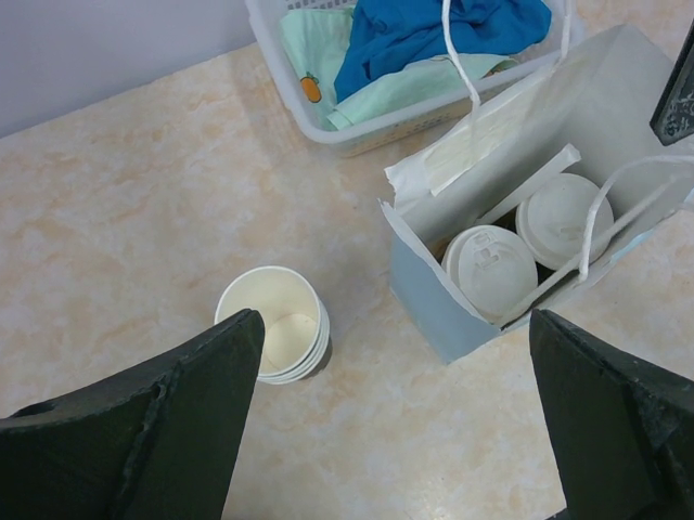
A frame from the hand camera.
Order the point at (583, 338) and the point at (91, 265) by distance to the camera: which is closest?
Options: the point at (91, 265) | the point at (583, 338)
the point at (583, 338)
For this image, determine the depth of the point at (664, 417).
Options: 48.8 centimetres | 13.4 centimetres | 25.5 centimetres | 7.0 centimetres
7.0 centimetres
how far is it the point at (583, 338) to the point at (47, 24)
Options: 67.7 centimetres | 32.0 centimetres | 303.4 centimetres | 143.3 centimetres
67.7 centimetres
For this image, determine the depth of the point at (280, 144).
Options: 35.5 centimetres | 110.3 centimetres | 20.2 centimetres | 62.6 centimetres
62.6 centimetres
